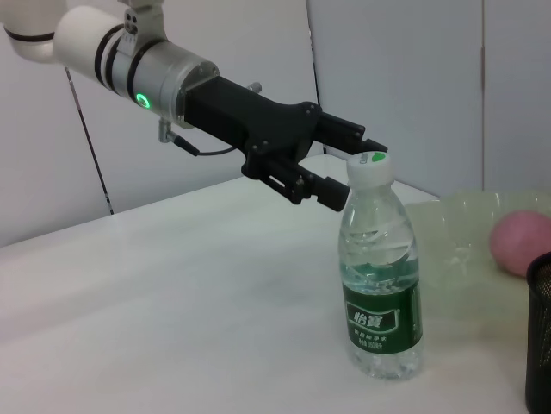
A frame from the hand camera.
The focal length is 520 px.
With a single light equally far from each, which of the bottle at (377, 246) or the white cap at (370, 168) would shade a tinier patch of the surface behind it?
The white cap.

Which way, left or right, should you tell someone standing behind the camera and facing the same way to turn so the white cap at (370, 168) is straight ahead?
Right.

Suppose the length of the bottle at (377, 246) minus the length of the white cap at (370, 168) came out below zero. Must something have gone wrong?
Yes.

If the gripper ignored the item closer to the image's top edge, which of the bottle at (377, 246) or the white cap at (370, 168) would it pick?
The bottle.

